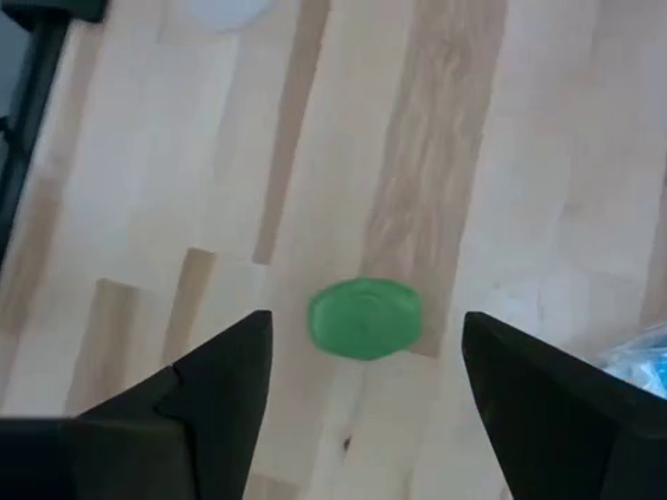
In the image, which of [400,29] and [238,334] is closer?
[238,334]

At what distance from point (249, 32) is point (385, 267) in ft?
0.47

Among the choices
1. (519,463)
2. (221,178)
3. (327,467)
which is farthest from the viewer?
(221,178)

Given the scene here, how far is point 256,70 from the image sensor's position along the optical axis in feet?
0.78

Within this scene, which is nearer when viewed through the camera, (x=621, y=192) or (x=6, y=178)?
(x=621, y=192)

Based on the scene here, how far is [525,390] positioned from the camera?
3.09 inches

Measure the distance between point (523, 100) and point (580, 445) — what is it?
20.1cm

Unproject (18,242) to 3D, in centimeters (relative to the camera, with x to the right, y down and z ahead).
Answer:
(-16.8, -0.4, 23.5)

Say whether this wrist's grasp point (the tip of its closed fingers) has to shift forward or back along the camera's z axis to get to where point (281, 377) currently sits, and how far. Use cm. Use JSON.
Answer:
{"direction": "forward", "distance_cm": 10.9}

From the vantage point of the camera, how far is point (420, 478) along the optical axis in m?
0.21

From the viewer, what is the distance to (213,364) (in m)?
0.07

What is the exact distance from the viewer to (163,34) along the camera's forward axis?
243 mm

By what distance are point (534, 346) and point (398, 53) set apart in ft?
0.63

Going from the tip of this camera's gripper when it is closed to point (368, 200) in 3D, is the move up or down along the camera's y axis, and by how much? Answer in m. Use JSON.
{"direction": "up", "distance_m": 0.044}

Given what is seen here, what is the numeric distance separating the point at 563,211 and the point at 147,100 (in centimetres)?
22.0

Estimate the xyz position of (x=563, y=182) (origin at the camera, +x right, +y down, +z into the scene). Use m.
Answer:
(0.112, -0.033, 0.220)

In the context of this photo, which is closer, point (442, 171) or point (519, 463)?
point (519, 463)

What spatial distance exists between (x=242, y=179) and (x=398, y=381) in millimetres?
126

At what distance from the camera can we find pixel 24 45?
248mm

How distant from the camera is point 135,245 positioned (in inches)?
9.09

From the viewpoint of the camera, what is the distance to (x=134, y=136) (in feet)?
0.78

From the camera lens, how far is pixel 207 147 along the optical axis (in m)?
0.23

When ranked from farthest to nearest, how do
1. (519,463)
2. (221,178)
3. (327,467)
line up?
(221,178), (327,467), (519,463)

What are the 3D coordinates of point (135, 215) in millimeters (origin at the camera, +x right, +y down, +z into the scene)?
(-103, -18, 233)

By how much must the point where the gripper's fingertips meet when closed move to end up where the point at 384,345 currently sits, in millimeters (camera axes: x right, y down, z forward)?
(6, 7, 15)

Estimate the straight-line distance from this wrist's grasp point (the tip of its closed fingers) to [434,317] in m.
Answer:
0.12

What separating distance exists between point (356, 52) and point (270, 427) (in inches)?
7.65
